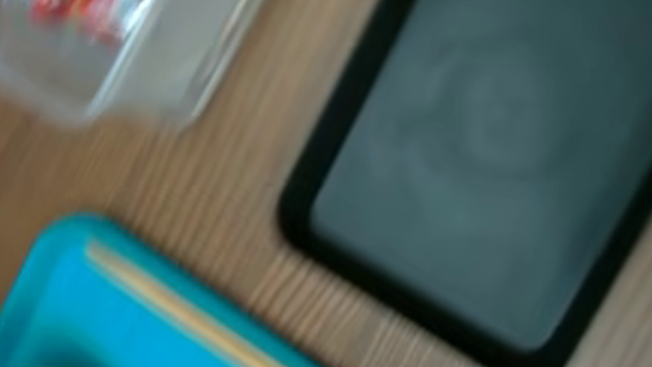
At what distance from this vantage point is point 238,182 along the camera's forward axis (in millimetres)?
475

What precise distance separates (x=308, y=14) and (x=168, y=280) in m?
0.200

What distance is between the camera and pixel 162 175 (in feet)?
1.616

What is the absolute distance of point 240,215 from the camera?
475mm

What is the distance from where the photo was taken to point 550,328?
412 millimetres

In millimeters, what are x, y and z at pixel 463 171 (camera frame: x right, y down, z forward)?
(84, -8, 424)

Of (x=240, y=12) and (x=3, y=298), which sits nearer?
(x=240, y=12)

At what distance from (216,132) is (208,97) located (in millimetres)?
24

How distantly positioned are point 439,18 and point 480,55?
0.112ft

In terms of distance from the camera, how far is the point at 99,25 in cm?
46.6

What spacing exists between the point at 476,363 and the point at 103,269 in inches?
10.34

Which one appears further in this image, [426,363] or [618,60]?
[426,363]

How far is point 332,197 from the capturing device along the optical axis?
0.451 meters

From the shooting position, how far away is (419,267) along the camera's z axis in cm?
43.6

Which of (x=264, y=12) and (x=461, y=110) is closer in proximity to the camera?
(x=461, y=110)

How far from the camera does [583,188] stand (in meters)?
0.402

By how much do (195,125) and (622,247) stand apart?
11.11 inches

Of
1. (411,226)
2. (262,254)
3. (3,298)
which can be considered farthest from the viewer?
(3,298)

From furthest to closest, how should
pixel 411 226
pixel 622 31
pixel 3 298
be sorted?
pixel 3 298, pixel 411 226, pixel 622 31

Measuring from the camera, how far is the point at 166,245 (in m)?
0.495

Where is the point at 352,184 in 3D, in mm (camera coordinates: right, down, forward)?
(18, 0, 447)

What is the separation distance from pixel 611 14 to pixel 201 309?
1.041 ft

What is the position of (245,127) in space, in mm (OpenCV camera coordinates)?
(-52, -37, 470)
